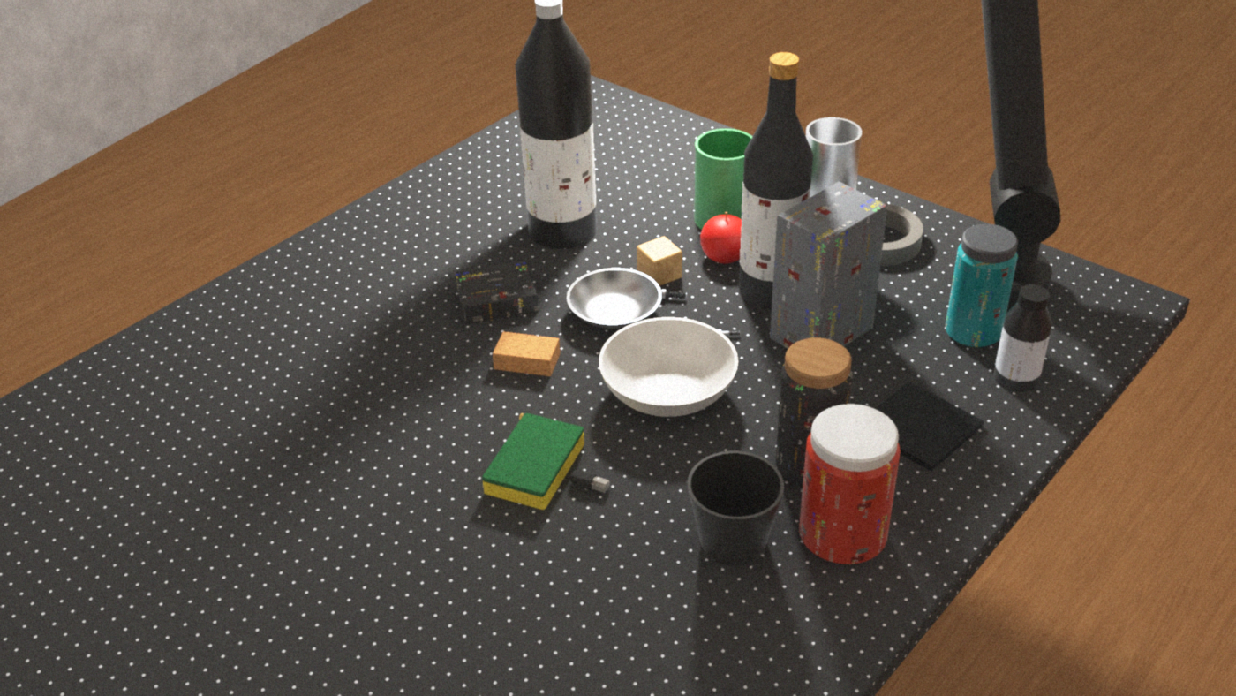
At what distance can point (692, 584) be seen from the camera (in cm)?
120.6

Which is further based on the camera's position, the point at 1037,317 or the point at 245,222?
the point at 245,222

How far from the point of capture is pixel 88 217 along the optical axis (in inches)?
125.26

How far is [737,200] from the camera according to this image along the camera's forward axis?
1.624 m

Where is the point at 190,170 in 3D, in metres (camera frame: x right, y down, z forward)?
(-1.099, -0.457, 3.347)

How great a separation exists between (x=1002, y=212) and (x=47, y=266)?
2358 millimetres

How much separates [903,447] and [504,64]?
267.3 centimetres

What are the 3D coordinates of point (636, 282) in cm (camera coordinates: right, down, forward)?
(2.2, -7.8, 155.2)

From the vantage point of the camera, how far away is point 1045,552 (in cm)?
225.9

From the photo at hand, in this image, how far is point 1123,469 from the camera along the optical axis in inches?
94.97

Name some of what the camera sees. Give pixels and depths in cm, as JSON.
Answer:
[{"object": "mug", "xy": [719, 174], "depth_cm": 160.0}, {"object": "jar", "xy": [982, 285], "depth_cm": 140.6}]

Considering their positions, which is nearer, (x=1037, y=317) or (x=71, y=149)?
(x=1037, y=317)

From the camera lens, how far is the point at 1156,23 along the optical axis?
12.674ft

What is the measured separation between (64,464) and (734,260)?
788mm

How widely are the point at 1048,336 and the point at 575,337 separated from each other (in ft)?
1.698

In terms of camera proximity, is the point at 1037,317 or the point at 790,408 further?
the point at 1037,317

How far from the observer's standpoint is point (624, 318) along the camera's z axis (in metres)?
1.518

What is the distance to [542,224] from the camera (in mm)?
1624
